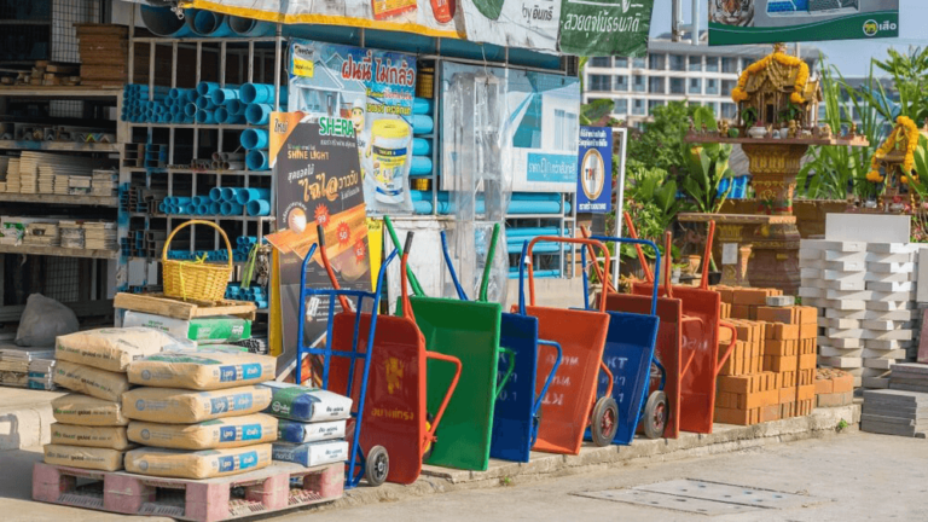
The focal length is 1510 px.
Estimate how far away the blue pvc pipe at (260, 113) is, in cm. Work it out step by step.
Opposite edges: (244, 111), (272, 111)
Physical size: about 22.7 cm
Size in the image = 272 - 244 = 28 px
Depth = focal length * physical size / size in the image = 1510 * 22.7 / 28 = 1224.2 cm
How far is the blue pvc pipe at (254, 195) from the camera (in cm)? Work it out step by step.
Opposite edges: (235, 195), (270, 195)
Physical size: about 28.4 cm
Size in the image = 270 - 235 = 35 px
Depth = focal length * physical size / size in the image = 1510 * 28.4 / 35 = 1225.3 cm
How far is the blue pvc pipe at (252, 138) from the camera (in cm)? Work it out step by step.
Opposite edges: (239, 139), (268, 139)
Physical size: about 23.3 cm
Size in the image = 268 - 239 = 29 px
Depth = focal length * physical size / size in the image = 1510 * 23.3 / 29 = 1213.2 cm
